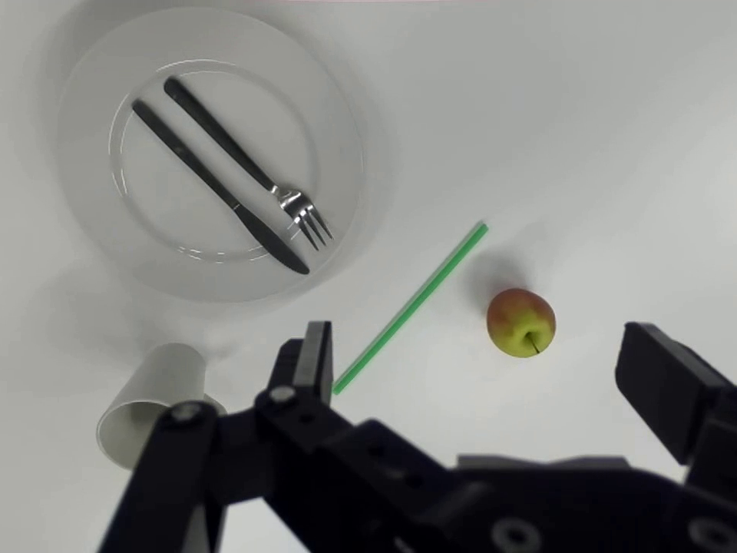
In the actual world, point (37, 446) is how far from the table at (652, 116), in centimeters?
It comes to 73.3 cm.
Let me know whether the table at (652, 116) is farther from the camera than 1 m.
no
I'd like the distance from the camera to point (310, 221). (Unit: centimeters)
Depth: 48.6 cm.
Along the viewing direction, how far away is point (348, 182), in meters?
0.476 m from the camera.
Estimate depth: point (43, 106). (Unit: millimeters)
It's about 437 mm away.
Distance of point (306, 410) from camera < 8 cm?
no
